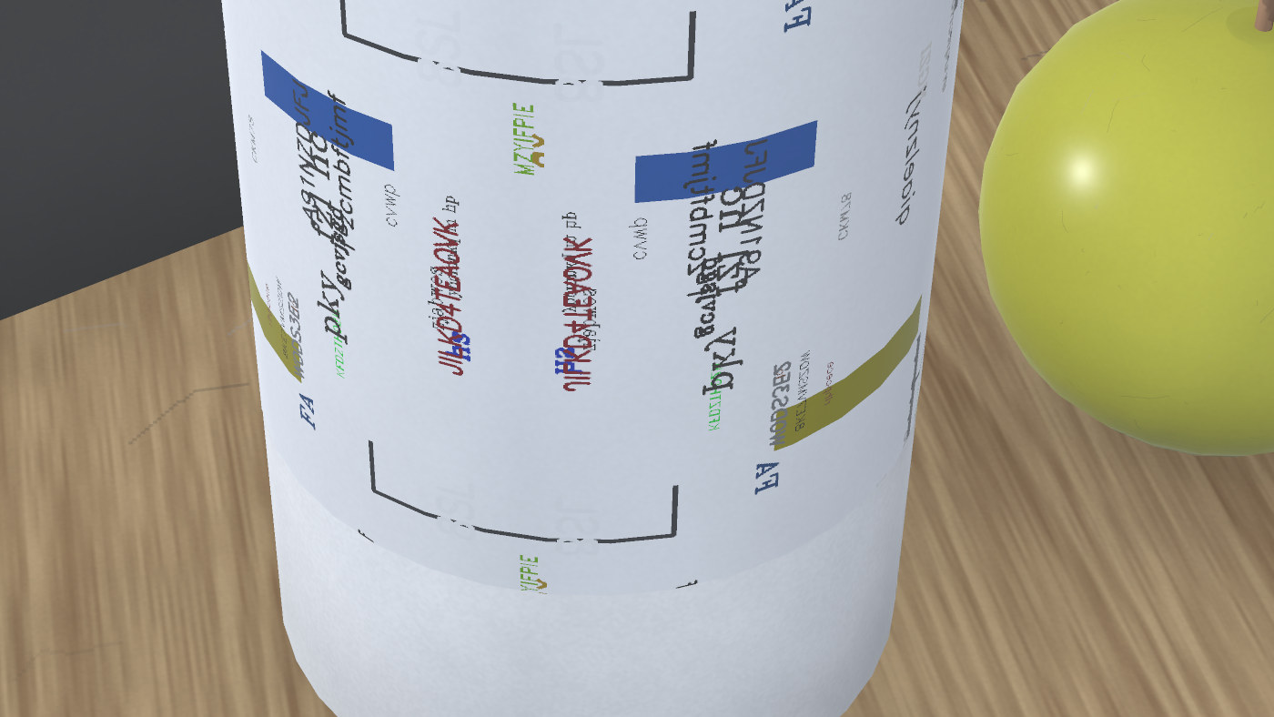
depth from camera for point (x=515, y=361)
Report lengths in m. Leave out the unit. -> 0.302
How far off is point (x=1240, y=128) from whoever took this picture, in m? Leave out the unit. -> 0.363
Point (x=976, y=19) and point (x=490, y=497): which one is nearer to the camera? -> point (x=490, y=497)
